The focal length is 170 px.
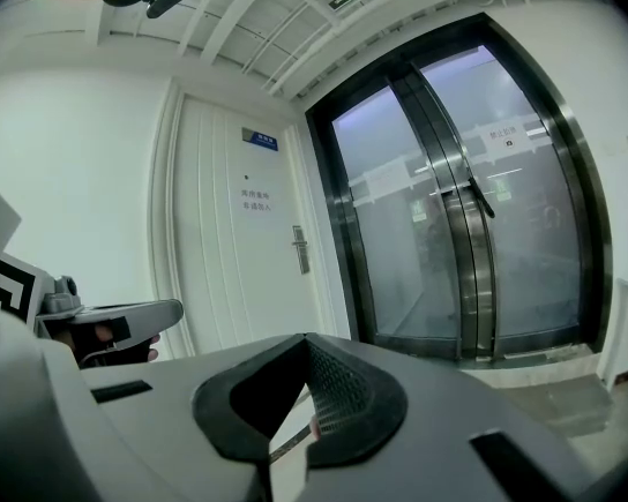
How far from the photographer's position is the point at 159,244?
0.545m

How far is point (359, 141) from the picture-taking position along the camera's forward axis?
50.56 inches

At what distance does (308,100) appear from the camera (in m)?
1.429

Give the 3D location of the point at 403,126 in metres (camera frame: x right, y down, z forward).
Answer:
(0.660, -0.902, 1.025)

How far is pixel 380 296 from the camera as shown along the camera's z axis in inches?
52.00

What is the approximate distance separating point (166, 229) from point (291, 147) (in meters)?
1.080

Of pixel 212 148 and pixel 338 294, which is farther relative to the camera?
pixel 338 294

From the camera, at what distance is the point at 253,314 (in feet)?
2.761

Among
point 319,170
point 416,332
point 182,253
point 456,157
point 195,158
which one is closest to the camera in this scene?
point 182,253

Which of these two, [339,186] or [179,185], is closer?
[179,185]

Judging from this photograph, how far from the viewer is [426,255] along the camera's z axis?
1057 mm

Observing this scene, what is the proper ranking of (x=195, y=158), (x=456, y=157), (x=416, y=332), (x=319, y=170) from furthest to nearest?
1. (x=319, y=170)
2. (x=416, y=332)
3. (x=456, y=157)
4. (x=195, y=158)

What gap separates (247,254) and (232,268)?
0.371 feet

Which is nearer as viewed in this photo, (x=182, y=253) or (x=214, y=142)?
(x=182, y=253)

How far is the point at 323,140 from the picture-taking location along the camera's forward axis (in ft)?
4.844

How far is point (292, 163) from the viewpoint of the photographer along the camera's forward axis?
1233mm

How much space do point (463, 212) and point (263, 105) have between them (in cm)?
161.4

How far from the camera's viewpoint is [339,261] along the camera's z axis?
1.403 meters

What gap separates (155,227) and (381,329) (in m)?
1.618

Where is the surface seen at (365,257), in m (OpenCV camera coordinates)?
(0.418, 0.056, 1.380)

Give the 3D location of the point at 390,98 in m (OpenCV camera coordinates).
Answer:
(0.615, -1.186, 1.034)

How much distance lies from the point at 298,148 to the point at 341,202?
57.3 centimetres

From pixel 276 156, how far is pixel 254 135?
0.212 metres
